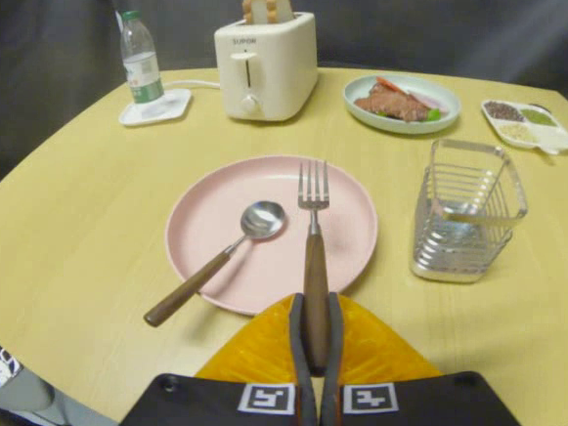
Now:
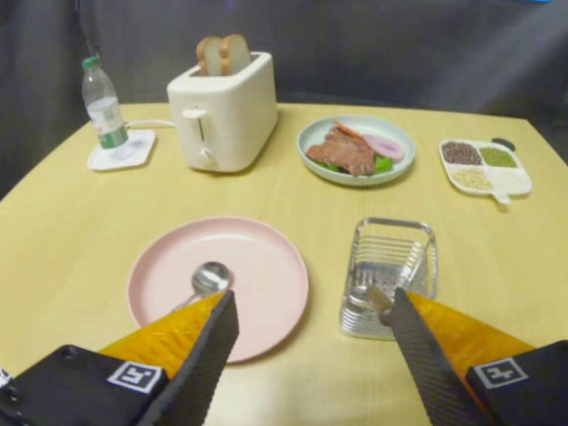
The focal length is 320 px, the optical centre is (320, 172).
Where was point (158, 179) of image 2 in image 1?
[196, 131]
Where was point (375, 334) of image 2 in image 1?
[453, 272]
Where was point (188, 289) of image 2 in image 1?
[237, 231]
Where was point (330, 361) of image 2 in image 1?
[407, 303]
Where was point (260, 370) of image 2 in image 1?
hidden
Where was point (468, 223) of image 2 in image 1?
[520, 172]
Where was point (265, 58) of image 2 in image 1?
[308, 16]
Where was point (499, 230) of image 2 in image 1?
[549, 179]
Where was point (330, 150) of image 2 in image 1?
[379, 100]
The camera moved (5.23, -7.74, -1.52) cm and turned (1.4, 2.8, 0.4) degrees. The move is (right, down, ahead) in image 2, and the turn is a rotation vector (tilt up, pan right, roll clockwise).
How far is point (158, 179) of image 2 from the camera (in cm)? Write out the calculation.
Same point in image 1: (196, 131)
Lens distortion: too large to triangulate
Depth ~ 50.5 cm
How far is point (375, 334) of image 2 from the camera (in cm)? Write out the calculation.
Same point in image 1: (453, 272)
Lens distortion: too large to triangulate
Depth ~ 27.4 cm
